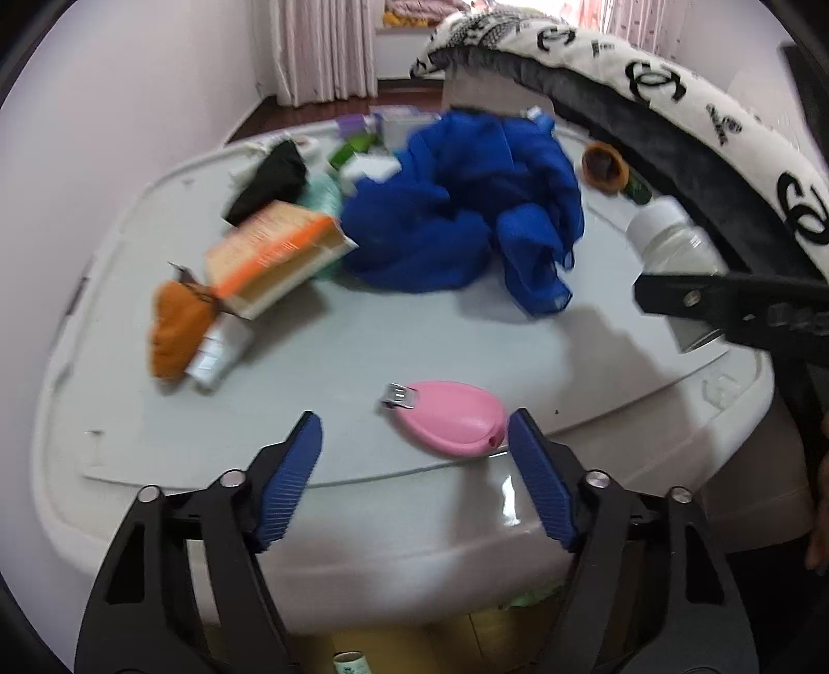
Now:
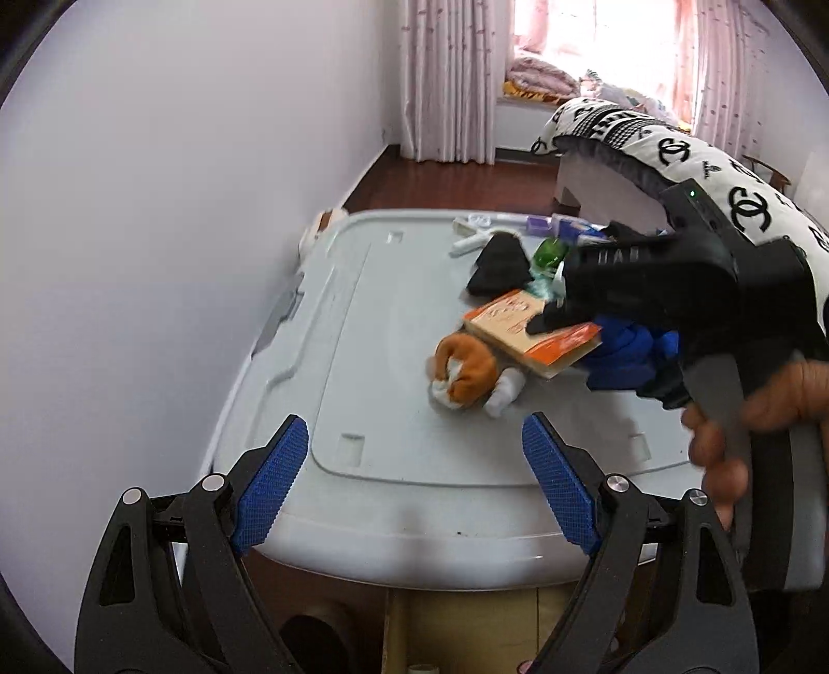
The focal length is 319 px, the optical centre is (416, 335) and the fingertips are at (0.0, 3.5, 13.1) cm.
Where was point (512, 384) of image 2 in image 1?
[221, 337]
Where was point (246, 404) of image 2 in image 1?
[40, 415]
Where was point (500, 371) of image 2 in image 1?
[209, 322]
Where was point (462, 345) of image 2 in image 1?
[161, 297]
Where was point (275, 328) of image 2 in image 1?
[63, 325]
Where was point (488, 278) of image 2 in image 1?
[241, 199]
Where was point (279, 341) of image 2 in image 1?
[64, 338]
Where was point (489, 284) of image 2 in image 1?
[240, 206]
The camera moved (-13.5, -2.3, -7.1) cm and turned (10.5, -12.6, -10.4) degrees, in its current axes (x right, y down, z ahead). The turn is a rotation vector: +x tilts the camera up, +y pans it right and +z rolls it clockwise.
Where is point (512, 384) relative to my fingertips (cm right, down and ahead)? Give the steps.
Match in image 1: (221, 337)
Lens distortion: too large to triangulate
Depth ~ 22.4 cm
Right of the camera ~ 7.0 cm
Down from the camera ~ 3.6 cm
From the fingertips = (right, down, depth) - fingertips = (7.0, 3.6, 22.4) - (0.0, 3.5, 13.1) = (7.0, 0.1, 9.3) cm
Between the fingers? no
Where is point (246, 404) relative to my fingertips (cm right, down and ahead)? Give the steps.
Match in image 1: (40, 415)
Lens distortion: too large to triangulate
Depth ~ 22.6 cm
Right of the camera ~ -13.7 cm
Down from the camera ~ 5.5 cm
From the fingertips = (right, down, depth) - fingertips = (-13.7, 5.5, 22.6) - (0.0, 3.5, 13.1) = (-13.7, 2.0, 9.5) cm
Between the fingers? no
